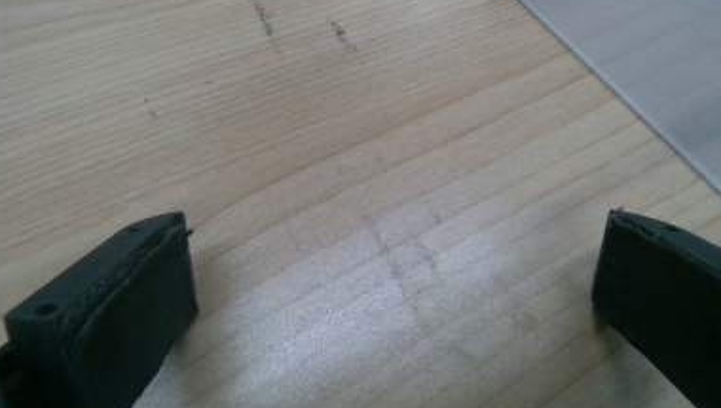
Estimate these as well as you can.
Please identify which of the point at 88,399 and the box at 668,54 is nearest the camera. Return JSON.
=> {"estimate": "point at 88,399"}
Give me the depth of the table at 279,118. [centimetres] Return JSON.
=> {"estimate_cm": 11.8}
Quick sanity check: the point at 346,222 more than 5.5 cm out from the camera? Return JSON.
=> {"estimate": true}
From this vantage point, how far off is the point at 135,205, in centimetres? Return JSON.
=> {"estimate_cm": 10.5}
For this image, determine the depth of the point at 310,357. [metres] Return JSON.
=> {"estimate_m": 0.090}
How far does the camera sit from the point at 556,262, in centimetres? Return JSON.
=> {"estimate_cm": 10.0}
